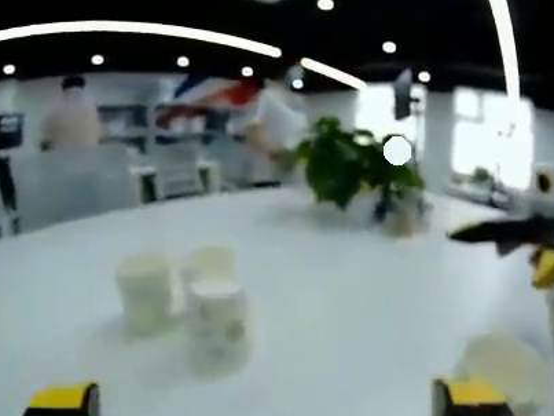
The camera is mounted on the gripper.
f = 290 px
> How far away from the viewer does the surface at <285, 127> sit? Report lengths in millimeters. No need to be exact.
1564 millimetres
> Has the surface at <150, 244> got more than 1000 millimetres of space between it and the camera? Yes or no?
No
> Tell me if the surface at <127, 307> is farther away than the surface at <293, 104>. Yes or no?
No
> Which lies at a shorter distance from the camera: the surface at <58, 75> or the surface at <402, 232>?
The surface at <402, 232>
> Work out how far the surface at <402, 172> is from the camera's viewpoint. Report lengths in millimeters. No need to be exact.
733 millimetres
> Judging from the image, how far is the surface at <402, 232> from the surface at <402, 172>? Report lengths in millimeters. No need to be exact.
161 millimetres
